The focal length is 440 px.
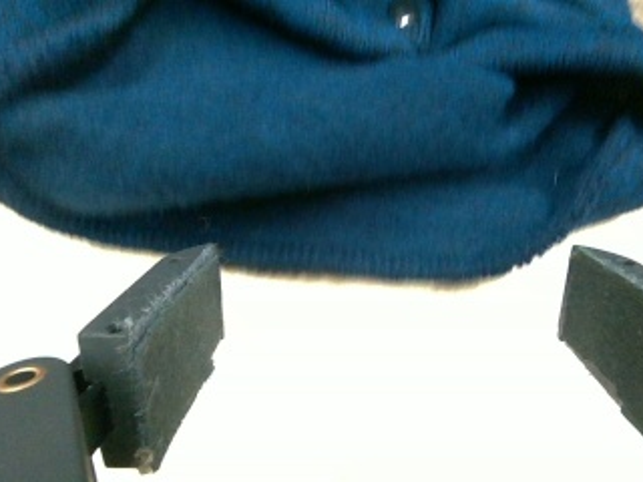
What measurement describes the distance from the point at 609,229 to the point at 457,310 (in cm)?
6.9

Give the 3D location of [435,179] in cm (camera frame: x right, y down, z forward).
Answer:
(3.7, -2.0, 14.1)

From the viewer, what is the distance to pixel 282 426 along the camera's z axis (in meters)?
0.12

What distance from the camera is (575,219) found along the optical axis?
142 mm

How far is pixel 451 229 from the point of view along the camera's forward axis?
139mm

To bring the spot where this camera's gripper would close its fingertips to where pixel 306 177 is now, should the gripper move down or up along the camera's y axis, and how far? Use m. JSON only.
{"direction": "up", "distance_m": 0.027}

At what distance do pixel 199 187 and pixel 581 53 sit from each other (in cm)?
12.2

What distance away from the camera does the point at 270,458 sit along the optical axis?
119 mm

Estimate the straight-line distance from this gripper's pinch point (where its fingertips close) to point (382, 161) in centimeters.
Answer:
3.7

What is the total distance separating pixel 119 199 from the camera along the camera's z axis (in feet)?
0.44

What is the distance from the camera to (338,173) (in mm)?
132

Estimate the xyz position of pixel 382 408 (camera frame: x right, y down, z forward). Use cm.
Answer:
(1.8, 4.9, 12.5)

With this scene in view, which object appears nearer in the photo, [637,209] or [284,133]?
[284,133]

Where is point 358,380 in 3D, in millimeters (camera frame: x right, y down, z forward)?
(11, 41, 128)

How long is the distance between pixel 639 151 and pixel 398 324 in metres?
0.10

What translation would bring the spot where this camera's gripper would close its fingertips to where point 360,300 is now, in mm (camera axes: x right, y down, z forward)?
(-5, 11, 27)

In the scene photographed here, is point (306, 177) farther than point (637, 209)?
No

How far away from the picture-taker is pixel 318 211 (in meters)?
0.14

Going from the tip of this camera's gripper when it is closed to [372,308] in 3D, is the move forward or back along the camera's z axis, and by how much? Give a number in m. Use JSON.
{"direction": "forward", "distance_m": 0.026}

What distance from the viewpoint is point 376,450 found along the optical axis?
0.394 feet

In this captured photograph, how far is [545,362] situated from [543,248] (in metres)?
0.04

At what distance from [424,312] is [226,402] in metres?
0.07

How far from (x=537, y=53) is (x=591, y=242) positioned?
6.9 centimetres

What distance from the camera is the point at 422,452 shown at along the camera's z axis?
120 millimetres
